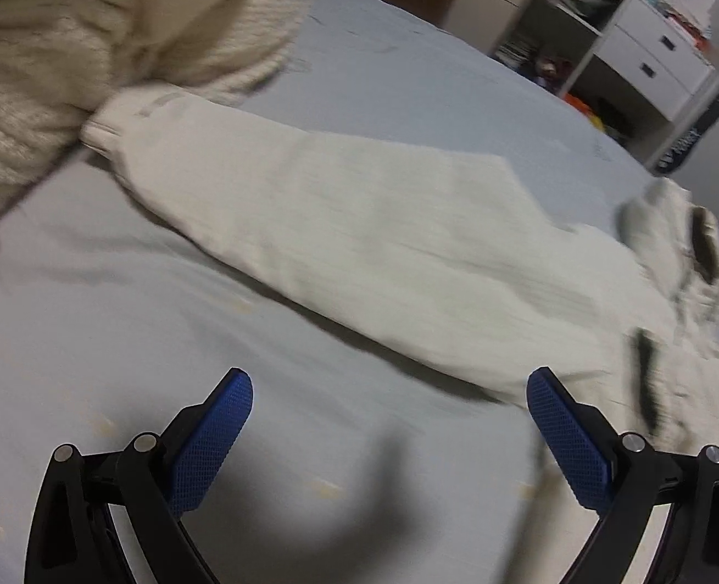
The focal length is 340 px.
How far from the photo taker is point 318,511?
0.136 meters

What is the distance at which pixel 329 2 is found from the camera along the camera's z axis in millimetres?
606

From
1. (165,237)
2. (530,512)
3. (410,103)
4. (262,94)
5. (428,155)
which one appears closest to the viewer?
(530,512)

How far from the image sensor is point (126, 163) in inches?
7.91

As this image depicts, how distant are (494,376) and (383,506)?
0.318 feet

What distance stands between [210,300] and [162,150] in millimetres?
142

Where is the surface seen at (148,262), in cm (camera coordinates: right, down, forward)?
(-13.4, -1.7, 18.1)

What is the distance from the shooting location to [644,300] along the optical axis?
0.825ft

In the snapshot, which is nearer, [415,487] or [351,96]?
[415,487]

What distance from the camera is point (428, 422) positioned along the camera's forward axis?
0.181 m

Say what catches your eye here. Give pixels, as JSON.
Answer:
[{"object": "cuff", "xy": [117, 122]}, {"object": "cream knit blanket", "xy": [89, 29]}]

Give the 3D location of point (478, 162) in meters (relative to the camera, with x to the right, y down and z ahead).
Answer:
(0.097, -0.107, 0.249)

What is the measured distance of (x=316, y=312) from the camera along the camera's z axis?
0.661 feet

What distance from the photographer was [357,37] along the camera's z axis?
49.9 centimetres

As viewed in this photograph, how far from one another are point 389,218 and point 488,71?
24.30 inches

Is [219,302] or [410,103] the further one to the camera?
[410,103]

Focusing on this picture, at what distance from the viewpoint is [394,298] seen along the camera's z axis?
19.6 cm

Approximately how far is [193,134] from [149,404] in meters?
0.215
